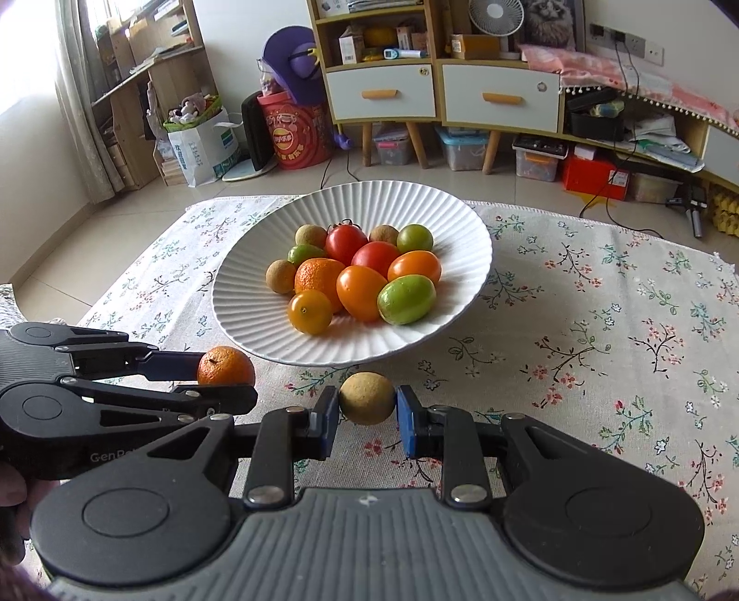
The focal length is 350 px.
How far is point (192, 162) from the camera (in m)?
1.359
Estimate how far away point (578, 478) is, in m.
0.054
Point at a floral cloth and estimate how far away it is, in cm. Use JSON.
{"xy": [606, 332], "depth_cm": 21.0}
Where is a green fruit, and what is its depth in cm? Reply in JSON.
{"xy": [406, 299], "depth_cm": 19.1}
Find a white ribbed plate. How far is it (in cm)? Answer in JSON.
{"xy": [250, 311], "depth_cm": 23.6}
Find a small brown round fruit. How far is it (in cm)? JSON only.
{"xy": [365, 395], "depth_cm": 13.4}
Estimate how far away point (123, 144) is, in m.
1.510
